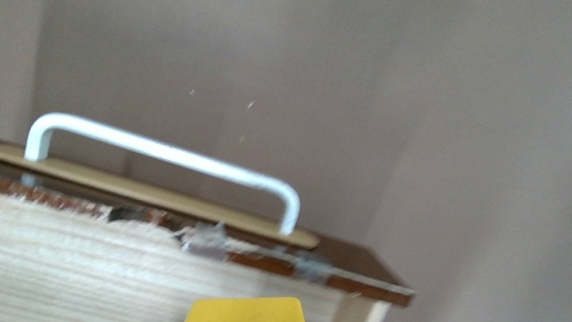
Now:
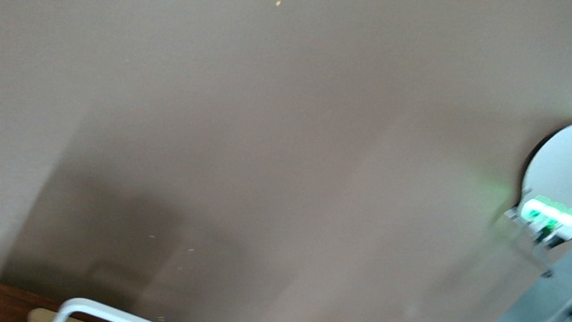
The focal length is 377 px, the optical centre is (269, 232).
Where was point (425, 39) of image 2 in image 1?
out of view
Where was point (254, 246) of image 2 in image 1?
[342, 84]
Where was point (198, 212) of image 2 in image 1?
[247, 40]
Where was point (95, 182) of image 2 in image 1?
[99, 20]
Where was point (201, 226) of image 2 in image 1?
[256, 63]
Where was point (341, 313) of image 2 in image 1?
[505, 184]
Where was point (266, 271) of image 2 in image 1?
[369, 124]
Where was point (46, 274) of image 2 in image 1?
hidden
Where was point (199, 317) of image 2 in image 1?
hidden
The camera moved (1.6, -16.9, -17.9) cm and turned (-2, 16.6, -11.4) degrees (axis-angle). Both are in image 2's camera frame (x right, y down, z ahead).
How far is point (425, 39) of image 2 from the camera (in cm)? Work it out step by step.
Same point in image 1: out of view, so can't triangulate
Depth by eye ≈ 46.3 cm
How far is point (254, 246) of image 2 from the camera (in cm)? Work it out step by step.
Same point in image 1: (342, 84)
Lens distortion: small
With the camera's turn undone = (342, 84) rotated by (2, -16.6, 11.4) degrees = (262, 79)
Shift in y = 79 − 246 = -167 px
Pixels from centre = 79 − 232 = -153 px
Depth = (focal length × move down − pixels from centre × move ahead) / shift = (377 × (-16.9) − (-153) × (-17.9)) / (-167) = (-6371.3 − 2738.7) / (-167) = -9110 / (-167) = 54.6 cm
